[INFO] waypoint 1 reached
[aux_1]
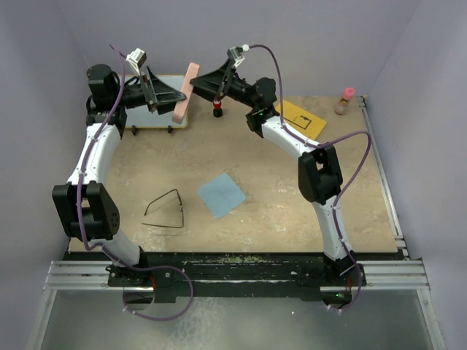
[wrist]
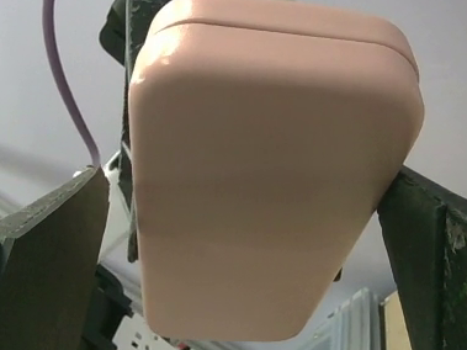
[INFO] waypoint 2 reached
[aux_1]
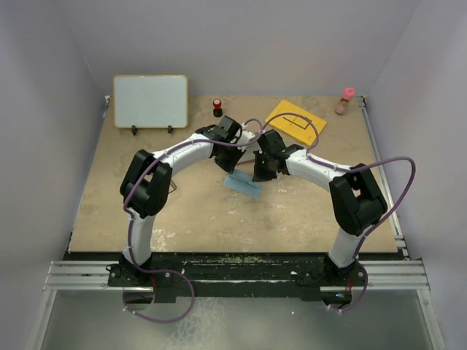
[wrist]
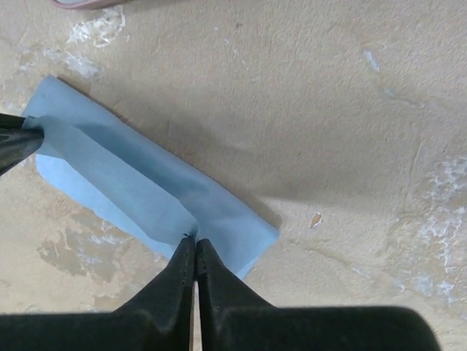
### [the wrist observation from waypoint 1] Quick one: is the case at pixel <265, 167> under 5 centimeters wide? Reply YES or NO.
NO.

